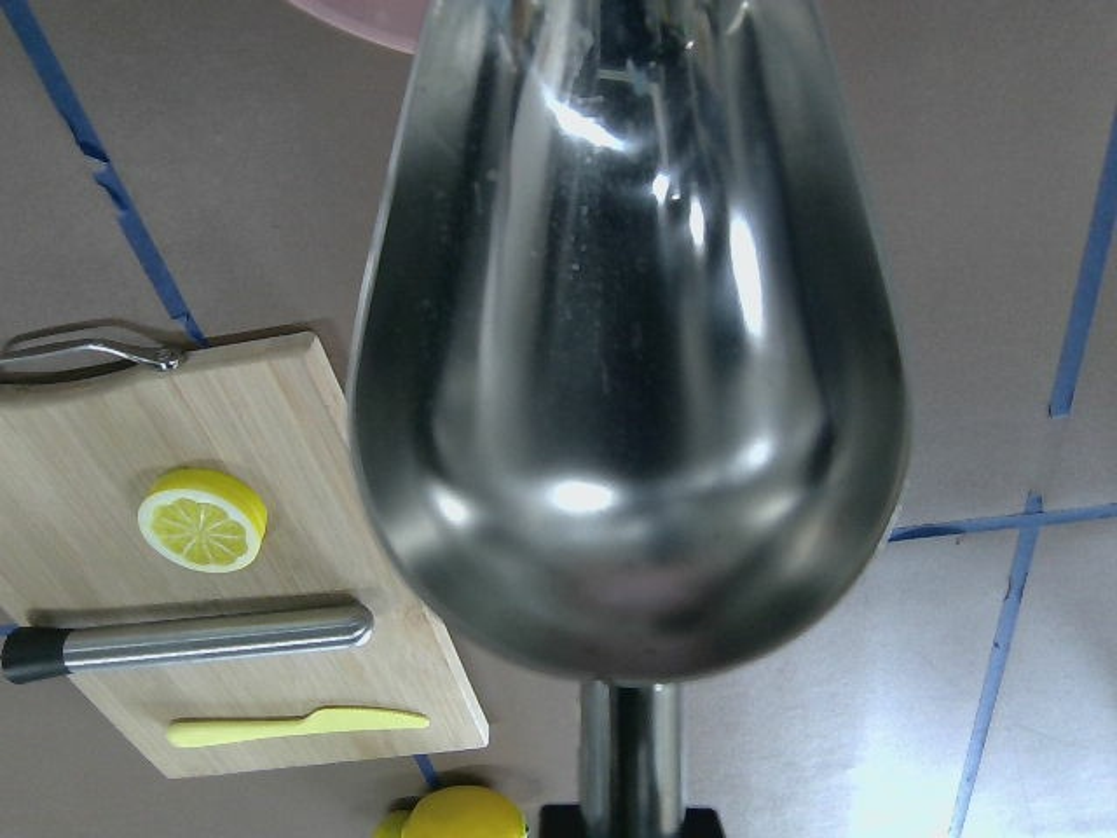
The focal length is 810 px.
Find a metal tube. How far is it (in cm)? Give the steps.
Position in the image: (630, 723)
Opposite edges: (582, 759), (681, 759)
Apparent size = 681 - 582 = 99 px
Real size: about 1.5 cm
Distance from the camera = focal length * real size / apparent size = 810 * 1.5 / 99 = 12.3 cm
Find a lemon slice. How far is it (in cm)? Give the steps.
Position in the image: (203, 519)
Opposite edges: (143, 502), (260, 537)
Apparent size = sqrt((260 - 143)^2 + (537 - 502)^2) = 122 px
Real size: about 5.7 cm
Distance from the camera = focal length * real size / apparent size = 810 * 5.7 / 122 = 37.8 cm
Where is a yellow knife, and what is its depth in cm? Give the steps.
Position in the image: (327, 720)
Opposite edges: (166, 735), (422, 714)
Apparent size = sqrt((422 - 166)^2 + (735 - 714)^2) = 257 px
Real size: about 17.1 cm
Distance from the camera = focal length * real size / apparent size = 810 * 17.1 / 257 = 53.9 cm
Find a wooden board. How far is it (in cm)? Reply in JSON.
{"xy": [253, 411], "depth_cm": 37.5}
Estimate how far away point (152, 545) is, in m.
0.408
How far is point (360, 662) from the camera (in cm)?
49.2
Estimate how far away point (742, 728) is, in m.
0.562
